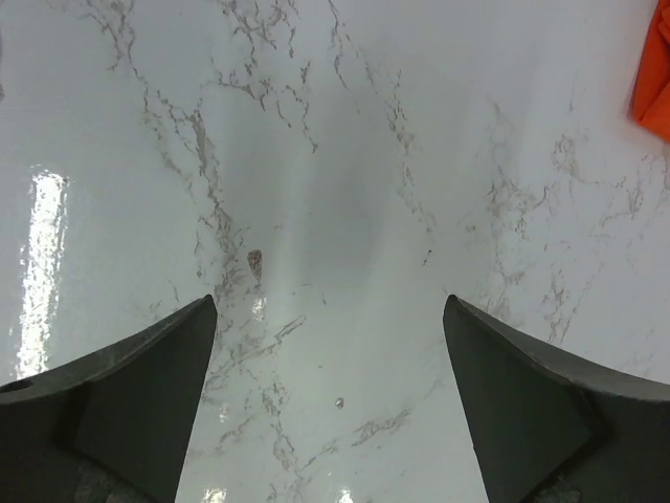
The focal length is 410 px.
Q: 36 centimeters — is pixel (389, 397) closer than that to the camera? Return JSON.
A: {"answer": true}
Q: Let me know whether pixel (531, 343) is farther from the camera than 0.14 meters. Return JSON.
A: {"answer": false}
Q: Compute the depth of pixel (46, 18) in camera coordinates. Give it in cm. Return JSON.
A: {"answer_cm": 15.6}
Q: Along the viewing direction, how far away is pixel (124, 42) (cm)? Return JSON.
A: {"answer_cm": 16.5}
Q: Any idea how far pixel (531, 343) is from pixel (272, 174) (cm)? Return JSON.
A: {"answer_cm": 13.4}
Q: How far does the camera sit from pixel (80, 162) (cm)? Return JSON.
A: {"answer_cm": 16.9}
